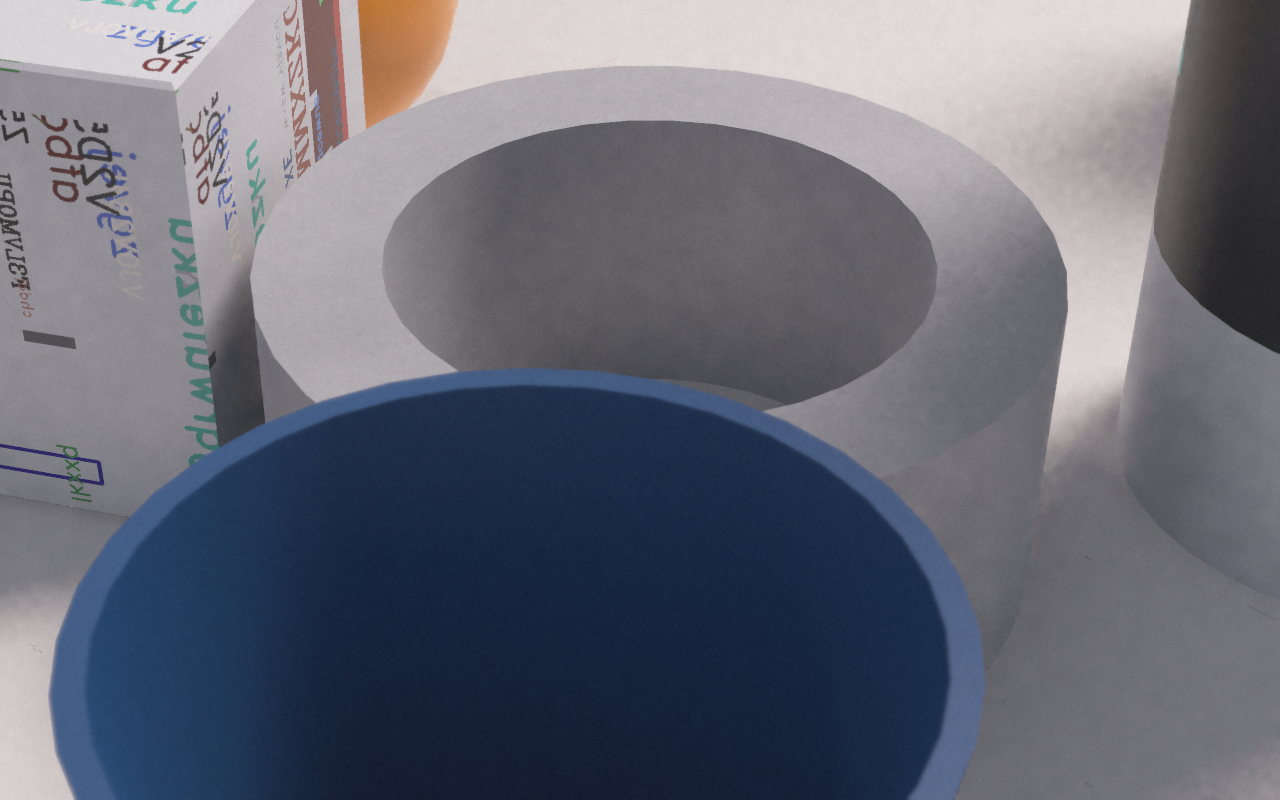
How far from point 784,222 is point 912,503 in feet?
0.262

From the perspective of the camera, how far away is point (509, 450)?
0.231 meters

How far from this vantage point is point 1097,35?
46.6 centimetres

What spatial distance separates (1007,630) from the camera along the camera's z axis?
31.3 cm

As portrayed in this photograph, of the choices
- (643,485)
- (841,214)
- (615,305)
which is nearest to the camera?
(643,485)

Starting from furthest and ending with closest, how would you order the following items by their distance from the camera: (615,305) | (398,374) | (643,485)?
(615,305), (398,374), (643,485)

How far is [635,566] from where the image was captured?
236 millimetres

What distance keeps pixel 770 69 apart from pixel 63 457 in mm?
183

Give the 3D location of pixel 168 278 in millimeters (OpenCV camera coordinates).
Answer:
(-64, -17, 304)

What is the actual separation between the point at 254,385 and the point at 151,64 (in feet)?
0.191

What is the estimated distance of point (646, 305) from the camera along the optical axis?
35.6 centimetres

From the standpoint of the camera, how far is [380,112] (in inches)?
15.80

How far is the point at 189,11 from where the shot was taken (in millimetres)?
302

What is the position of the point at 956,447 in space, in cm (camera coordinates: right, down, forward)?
(3.9, 0.6, 27.2)

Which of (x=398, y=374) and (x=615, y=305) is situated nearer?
(x=398, y=374)

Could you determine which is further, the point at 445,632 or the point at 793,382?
the point at 793,382

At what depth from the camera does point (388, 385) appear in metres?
0.228

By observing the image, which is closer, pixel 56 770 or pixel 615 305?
pixel 56 770

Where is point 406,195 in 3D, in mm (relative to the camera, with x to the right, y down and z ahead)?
(-33, -29, 317)

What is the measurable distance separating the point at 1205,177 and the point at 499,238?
10.5 centimetres

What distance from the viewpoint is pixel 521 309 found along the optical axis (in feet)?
1.143

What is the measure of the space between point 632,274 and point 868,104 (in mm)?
46

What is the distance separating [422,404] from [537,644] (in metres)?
0.032
